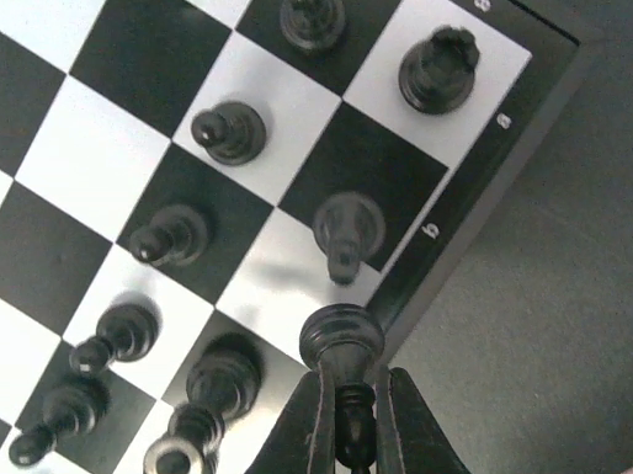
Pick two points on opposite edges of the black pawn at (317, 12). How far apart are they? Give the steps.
Real span ≈ 1.5 cm
Opposite edges: (281, 12), (345, 12)
Span in pixels = 345 - 281 = 64 px
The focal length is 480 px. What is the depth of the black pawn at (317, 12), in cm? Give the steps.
Distance = focal length · real span / span in pixels = 480 · 1.5 / 64 = 11.2 cm
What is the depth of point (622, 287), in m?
0.13
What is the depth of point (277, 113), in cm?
11.9
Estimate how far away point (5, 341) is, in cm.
13.3
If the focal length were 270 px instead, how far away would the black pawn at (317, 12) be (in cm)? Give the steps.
Distance = focal length · real span / span in pixels = 270 · 1.5 / 64 = 6.3 cm
